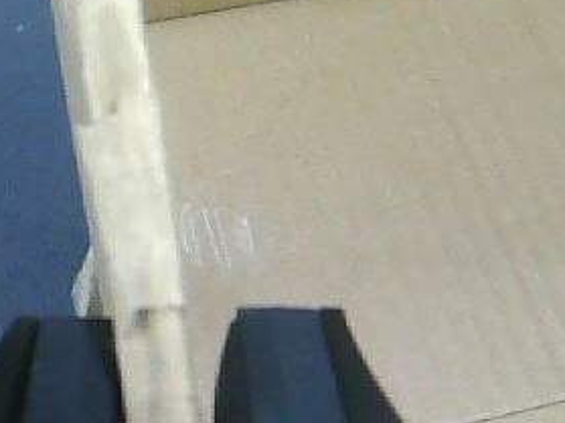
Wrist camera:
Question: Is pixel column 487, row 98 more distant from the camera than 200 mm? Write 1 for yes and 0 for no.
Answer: 1

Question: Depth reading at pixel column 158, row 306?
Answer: 97 mm

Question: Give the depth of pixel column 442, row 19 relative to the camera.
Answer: 346 mm

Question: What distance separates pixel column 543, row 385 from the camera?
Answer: 304 mm

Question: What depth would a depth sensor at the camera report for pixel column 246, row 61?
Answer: 335 mm

